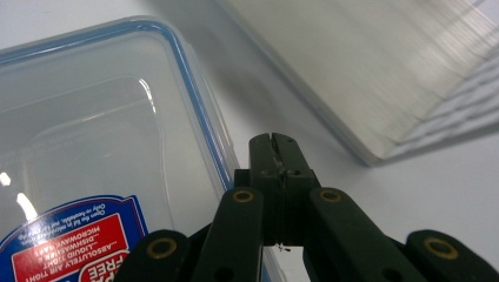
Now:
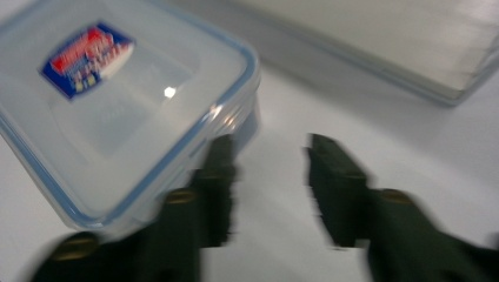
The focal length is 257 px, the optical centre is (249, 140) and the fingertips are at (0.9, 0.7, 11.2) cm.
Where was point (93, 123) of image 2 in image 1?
out of view
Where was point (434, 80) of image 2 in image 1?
[359, 139]
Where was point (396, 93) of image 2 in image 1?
[321, 137]
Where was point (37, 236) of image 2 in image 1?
out of view
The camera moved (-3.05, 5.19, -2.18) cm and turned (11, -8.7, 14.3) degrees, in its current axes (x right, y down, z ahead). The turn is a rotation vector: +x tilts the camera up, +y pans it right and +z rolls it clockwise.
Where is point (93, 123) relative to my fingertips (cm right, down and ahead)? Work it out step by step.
In image 1: out of view, so can't triangulate
Depth ≈ 13.0 cm
Right of the camera = (x - centre x) * depth / focal length = (93 - 249) * 13.0 / 257 = -7.9 cm
Down from the camera = (y - centre y) * depth / focal length = (123 - 140) * 13.0 / 257 = -0.9 cm
Offset = (right, down, depth) - fingertips = (-7.9, -0.9, 13.0) - (0.9, 0.7, 11.2) = (-8.8, -1.6, 1.8) cm
If I closed now, would that point be between the fingertips? no
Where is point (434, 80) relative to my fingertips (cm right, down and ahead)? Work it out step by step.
In image 1: (359, 139)
Lens distortion: small
Without the rotation = (359, 139) rotated by (-11, 8.7, -14.3) degrees = (412, 155)
Shift in y = 155 - 80 = 75 px
Pixels from centre = 155 - 140 = 15 px
Depth = (focal length * move down - pixels from centre * move ahead) / shift = (257 * 5.19 - 15 * (-2.18)) / 75 = (1333.83 - (-32.7)) / 75 = 1366.53 / 75 = 18.2 cm
Right of the camera ≈ 13.3 cm
Down from the camera ≈ -4.3 cm
Offset = (right, down, depth) - fingertips = (13.3, -4.3, 18.2) - (0.9, 0.7, 11.2) = (12.4, -5.0, 7.0) cm
If I closed now, would that point be between the fingertips? no
